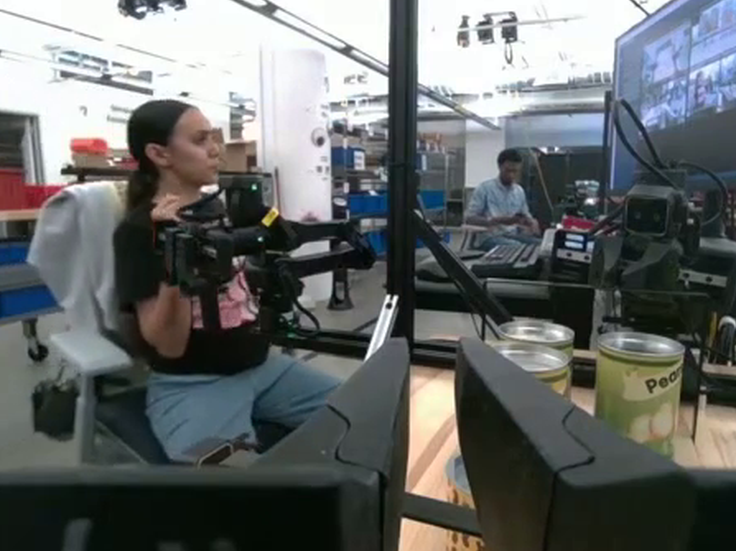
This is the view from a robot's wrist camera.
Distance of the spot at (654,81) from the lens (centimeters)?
121 cm
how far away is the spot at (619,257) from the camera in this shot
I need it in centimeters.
54 cm
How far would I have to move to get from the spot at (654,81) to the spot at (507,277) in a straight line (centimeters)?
56 cm
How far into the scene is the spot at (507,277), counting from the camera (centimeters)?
125 cm
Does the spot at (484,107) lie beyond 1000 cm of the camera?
no
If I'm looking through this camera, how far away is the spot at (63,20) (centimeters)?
425 cm
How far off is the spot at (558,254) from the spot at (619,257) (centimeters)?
9 cm
